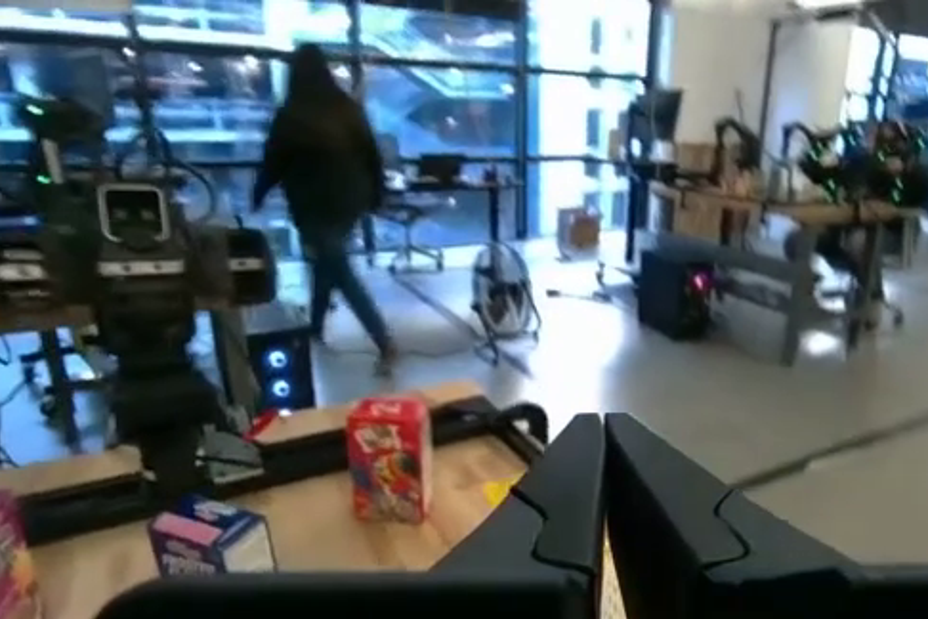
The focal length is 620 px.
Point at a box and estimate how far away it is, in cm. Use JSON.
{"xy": [388, 421], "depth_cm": 60.1}
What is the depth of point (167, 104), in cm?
372.8
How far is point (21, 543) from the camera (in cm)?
48.0
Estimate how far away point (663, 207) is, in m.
4.236
